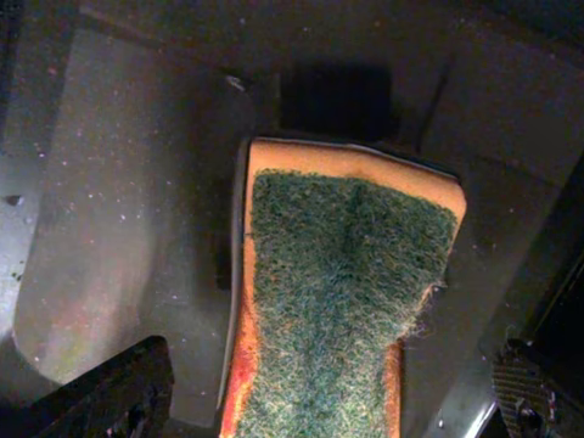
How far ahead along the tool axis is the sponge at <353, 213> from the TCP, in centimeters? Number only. 2.1
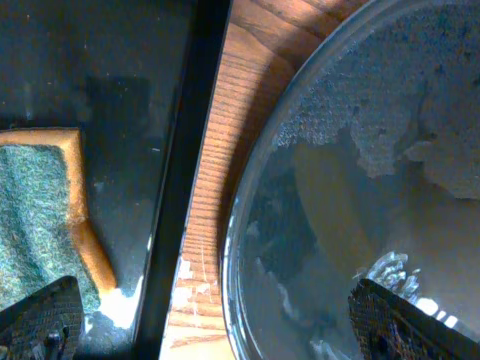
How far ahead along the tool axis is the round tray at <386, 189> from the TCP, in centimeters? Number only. 13.1
